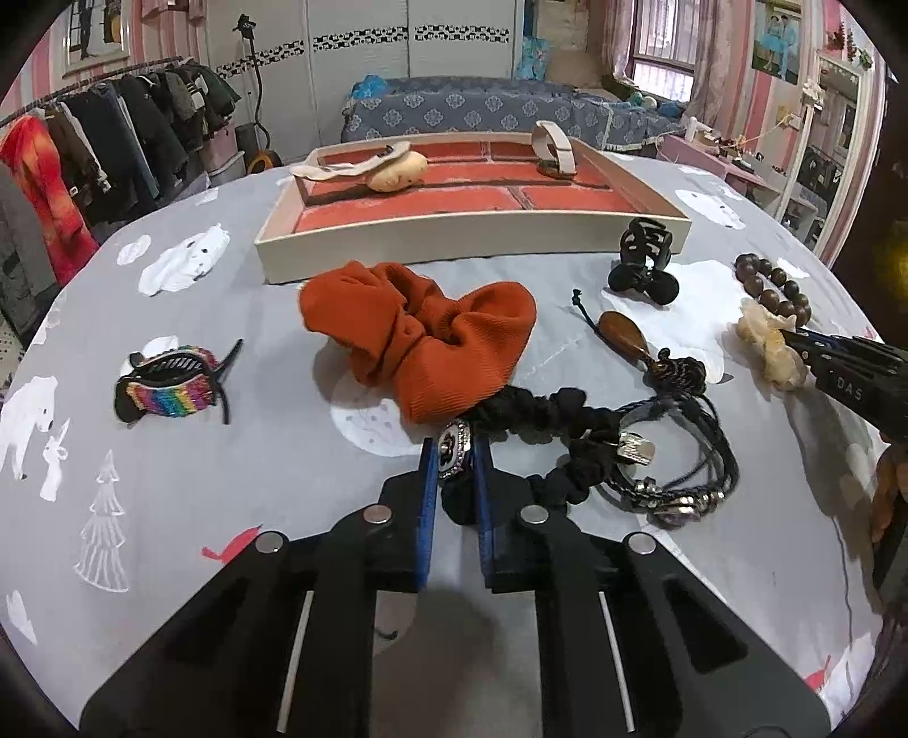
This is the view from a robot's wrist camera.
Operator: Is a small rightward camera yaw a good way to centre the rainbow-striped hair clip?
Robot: No.
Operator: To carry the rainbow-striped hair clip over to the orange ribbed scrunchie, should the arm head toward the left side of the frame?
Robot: No.
